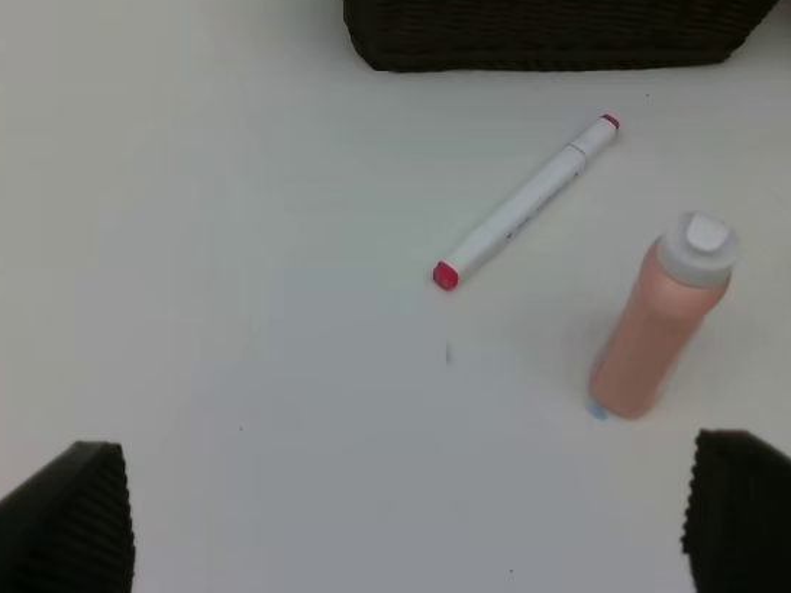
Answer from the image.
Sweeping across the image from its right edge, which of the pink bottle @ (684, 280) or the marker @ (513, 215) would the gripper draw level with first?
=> The pink bottle
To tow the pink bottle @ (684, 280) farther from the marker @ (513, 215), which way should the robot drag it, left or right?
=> Right
